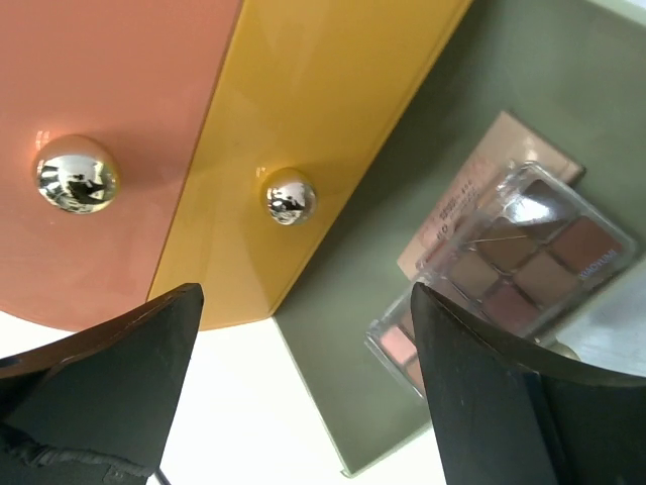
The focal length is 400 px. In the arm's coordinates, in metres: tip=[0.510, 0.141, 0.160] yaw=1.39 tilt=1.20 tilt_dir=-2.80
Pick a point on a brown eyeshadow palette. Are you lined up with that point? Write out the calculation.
Brown eyeshadow palette: at (532, 252)
Spot straight below the gripper: (446, 287)
Error right in the picture ≈ 0.046 m
Error up in the picture ≈ 0.017 m
Picture right, in the arm's axes = (cos(yaw), sin(yaw)) = (cos(1.39), sin(1.39)) = (0.180, 0.984)
Picture up, in the arm's axes = (-sin(yaw), cos(yaw)) = (-0.984, 0.180)
Move = error right × picture right + error up × picture up = 0.046 × (0.180, 0.984) + 0.017 × (-0.984, 0.180) = (-0.008, 0.048) m
Target = tip + move = (0.510, 0.141) + (-0.008, 0.048) = (0.502, 0.189) m
Distance to move = √((-0.008)² + 0.048²) = 0.049 m
Lined up (within 0.02 m)? 0.049 ≥ 0.02, so no
